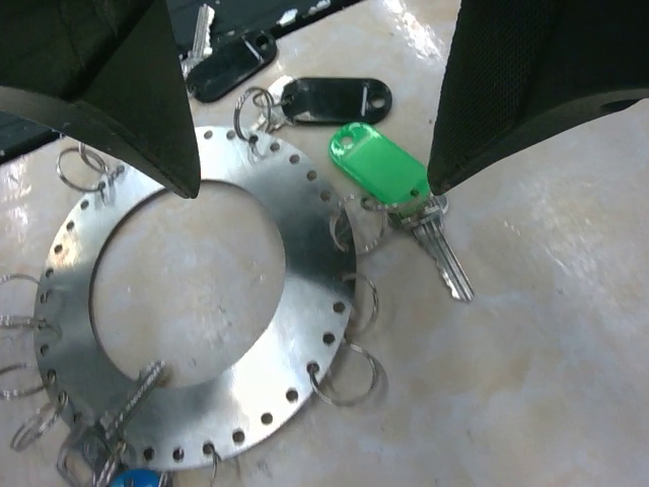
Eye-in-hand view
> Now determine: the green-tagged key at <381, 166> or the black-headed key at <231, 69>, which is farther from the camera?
the black-headed key
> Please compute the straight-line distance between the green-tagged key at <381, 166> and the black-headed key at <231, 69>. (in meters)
0.092 m
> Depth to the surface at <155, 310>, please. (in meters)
0.174 m
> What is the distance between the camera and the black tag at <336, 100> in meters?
0.190 m
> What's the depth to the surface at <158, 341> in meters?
0.170 m
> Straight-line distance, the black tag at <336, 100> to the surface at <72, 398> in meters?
0.161 m
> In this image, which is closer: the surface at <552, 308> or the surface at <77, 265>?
the surface at <552, 308>
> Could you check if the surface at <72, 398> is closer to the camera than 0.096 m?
no
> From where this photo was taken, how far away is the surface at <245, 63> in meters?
0.207 m
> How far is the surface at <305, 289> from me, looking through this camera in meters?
0.163 m
